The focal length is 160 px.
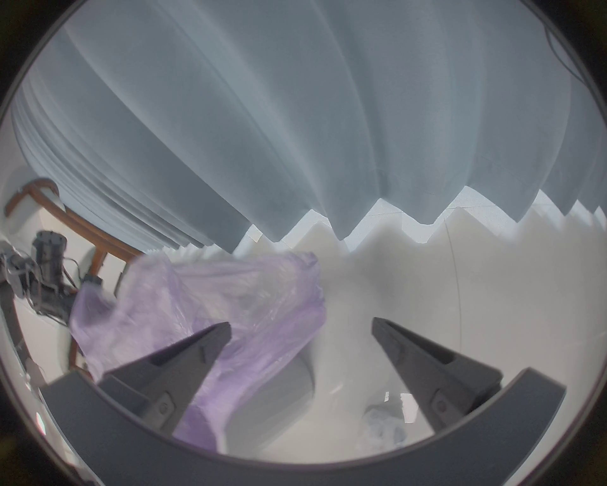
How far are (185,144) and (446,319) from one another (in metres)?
0.503

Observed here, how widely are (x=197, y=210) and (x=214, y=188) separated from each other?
0.519 feet

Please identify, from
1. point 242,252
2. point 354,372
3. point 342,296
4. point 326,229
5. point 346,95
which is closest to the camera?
point 346,95

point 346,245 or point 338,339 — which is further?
point 346,245

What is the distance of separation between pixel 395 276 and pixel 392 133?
8.92 inches

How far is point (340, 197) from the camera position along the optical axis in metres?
0.266

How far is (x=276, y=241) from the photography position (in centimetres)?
46.1

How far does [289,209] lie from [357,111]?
260 mm

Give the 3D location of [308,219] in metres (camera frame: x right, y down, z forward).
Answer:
(0.015, -0.067, 0.439)

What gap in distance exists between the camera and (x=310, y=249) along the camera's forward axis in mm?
394

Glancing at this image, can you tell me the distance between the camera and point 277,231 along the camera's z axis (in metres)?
0.428

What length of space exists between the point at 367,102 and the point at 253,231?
484mm

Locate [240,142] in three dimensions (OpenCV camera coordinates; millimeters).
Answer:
(-109, -178, 249)

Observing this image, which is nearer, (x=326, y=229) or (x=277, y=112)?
(x=277, y=112)

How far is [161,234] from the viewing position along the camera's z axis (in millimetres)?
687

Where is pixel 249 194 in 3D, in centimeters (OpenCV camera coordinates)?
(-11.2, -10.2, 32.3)

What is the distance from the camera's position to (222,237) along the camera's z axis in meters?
0.483

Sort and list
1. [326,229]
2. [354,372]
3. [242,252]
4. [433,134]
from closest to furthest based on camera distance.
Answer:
[433,134] → [354,372] → [326,229] → [242,252]

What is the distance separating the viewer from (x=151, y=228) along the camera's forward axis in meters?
0.632

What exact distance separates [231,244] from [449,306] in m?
0.569

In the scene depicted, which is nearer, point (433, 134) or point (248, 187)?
point (433, 134)

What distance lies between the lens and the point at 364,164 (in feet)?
0.809

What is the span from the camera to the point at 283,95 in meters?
0.127
